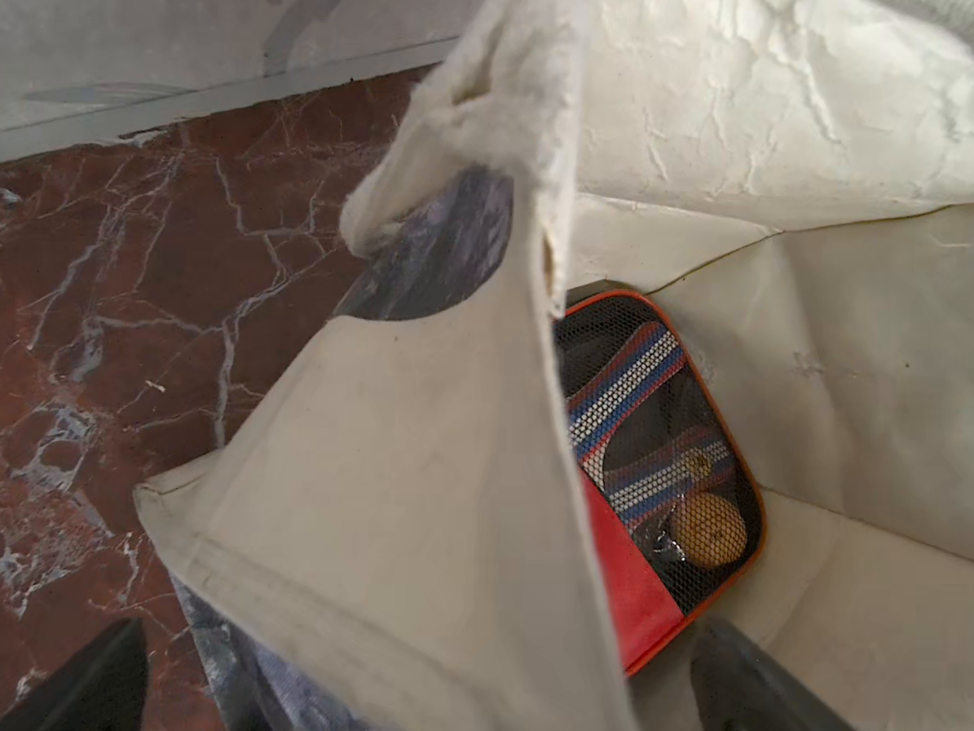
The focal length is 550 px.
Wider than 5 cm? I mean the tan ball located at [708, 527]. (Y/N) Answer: N
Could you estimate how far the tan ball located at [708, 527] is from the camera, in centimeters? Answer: Along the camera's viewing axis, the tan ball located at [708, 527] is 31.4 cm out.
